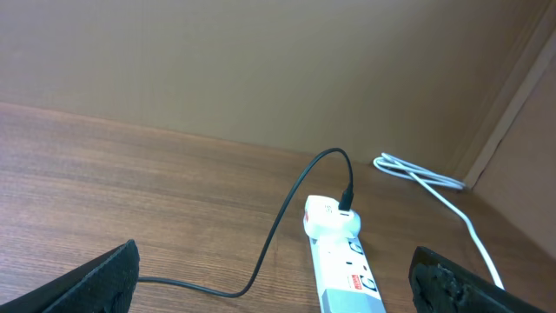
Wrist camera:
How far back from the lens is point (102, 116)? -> 59 cm
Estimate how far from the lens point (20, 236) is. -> 29 cm
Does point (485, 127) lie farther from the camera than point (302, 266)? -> yes
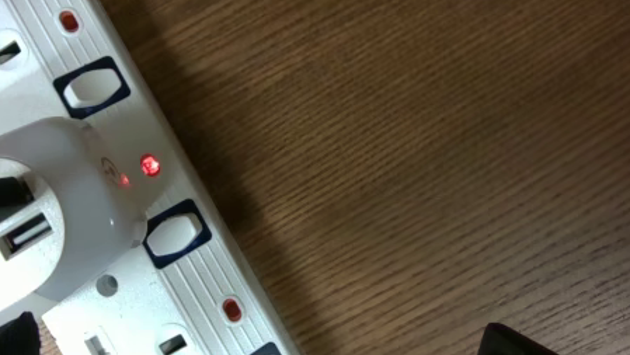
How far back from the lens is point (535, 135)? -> 17 cm
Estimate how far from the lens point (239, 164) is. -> 16 cm
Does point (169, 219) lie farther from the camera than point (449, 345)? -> no
